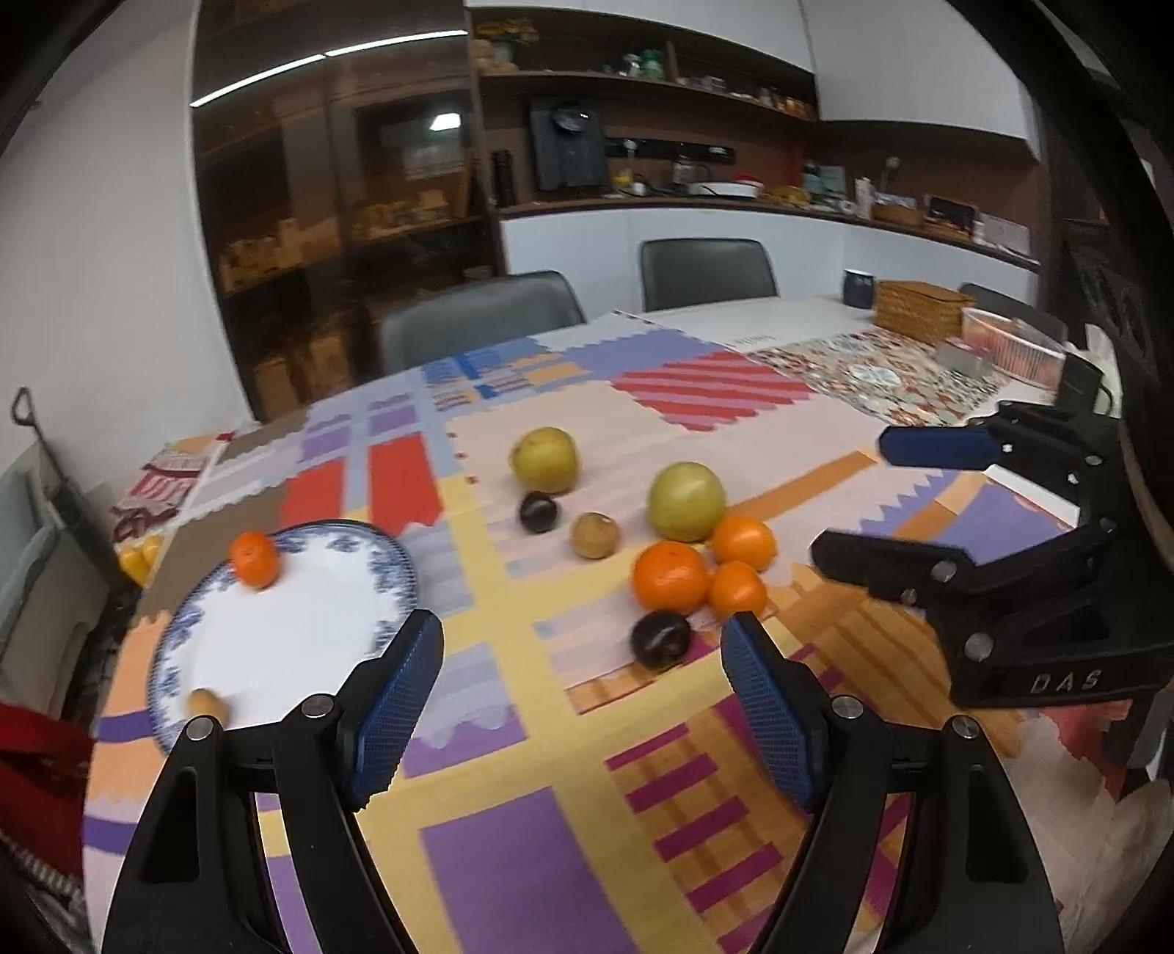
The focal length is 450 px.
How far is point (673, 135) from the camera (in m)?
1.41
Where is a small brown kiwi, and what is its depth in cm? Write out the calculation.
Position in the image: (593, 534)
Opposite edges: (571, 536), (619, 536)
Size in the image = 619 - 571 = 48 px
True size ≈ 2.8 cm
Distance = focal length · true size / size in the image = 450 · 2.8 / 48 = 26.2 cm
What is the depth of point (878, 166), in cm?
133.5
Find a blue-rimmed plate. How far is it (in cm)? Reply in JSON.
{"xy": [291, 641], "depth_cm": 22.5}
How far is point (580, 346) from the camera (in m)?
0.64
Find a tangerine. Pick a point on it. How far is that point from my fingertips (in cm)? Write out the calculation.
Where the fingertips would meet: pixel (581, 616), depth ≈ 13.1 cm
Tangerine: pixel (670, 574), depth ≈ 21.2 cm
Forward = object depth - fingertip depth = 21.2 - 13.1 = 8.1 cm
Right of the fingertips ≈ 4.3 cm
Down from the fingertips ≈ 0.2 cm
Straight-line distance = √(forward² + right² + down²) = √(8.1² + 4.3² + 0.2²) = 9.2 cm
